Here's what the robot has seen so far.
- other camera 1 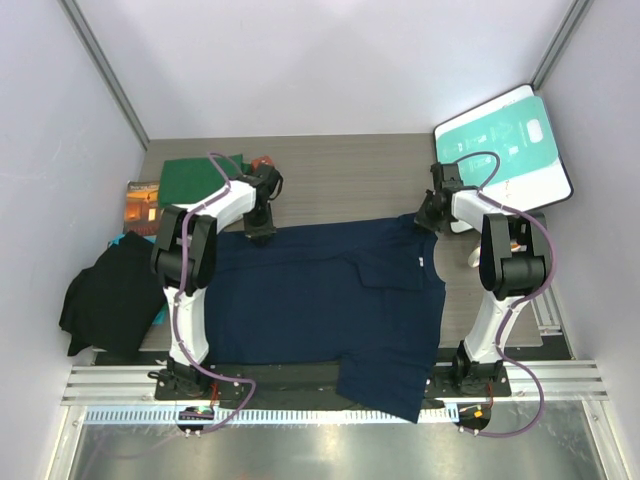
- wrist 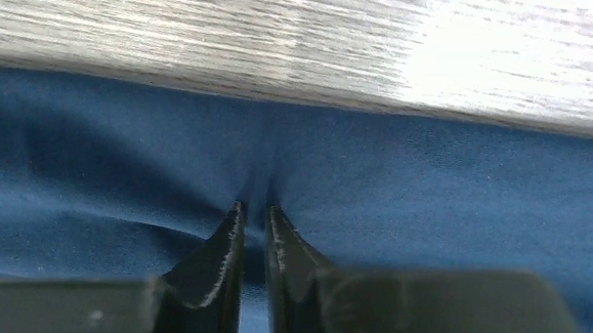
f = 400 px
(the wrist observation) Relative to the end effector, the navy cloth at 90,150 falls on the left.
